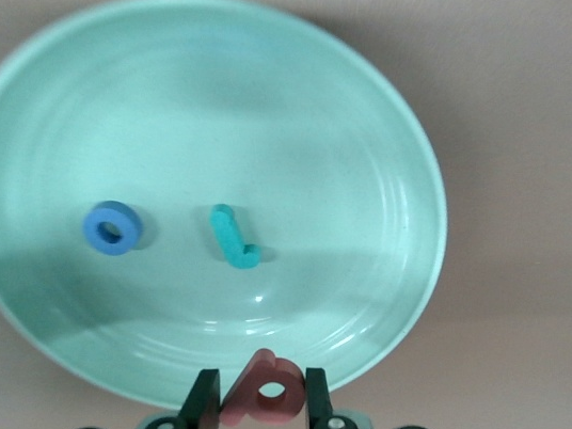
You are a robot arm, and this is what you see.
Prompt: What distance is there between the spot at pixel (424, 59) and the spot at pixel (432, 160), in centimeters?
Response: They're about 4.3 cm apart.

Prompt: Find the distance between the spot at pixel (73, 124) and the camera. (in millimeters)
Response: The depth is 164 mm.

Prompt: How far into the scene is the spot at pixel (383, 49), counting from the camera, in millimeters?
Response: Approximately 163 mm.

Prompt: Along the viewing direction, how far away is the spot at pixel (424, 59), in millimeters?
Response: 164 mm from the camera.

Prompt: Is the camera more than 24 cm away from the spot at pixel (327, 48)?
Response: No

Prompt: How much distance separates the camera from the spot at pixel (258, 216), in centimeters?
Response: The spot at pixel (258, 216) sits about 19.0 cm away.

